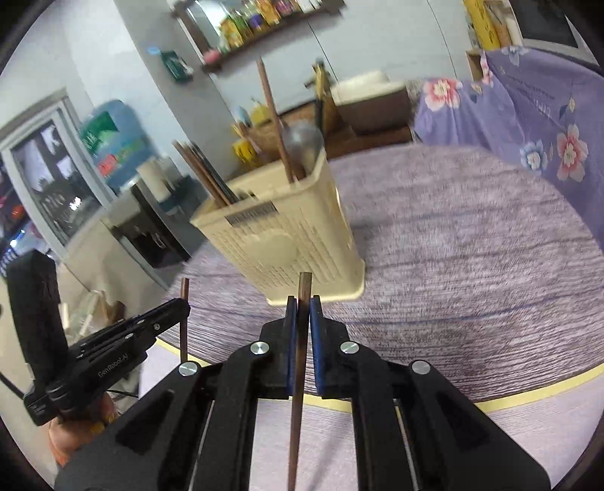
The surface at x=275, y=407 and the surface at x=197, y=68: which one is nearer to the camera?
The surface at x=275, y=407.
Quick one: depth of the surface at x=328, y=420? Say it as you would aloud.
Seventeen centimetres.
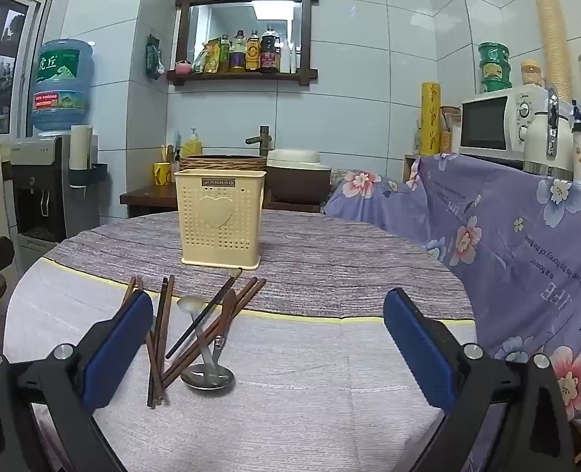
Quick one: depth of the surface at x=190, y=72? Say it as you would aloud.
One hundred eighteen centimetres.
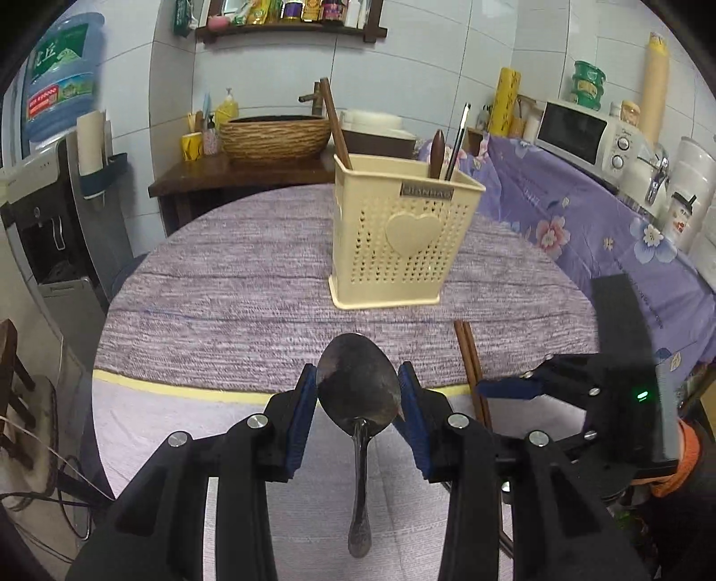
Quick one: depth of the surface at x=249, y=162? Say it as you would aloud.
Seventy-one centimetres.
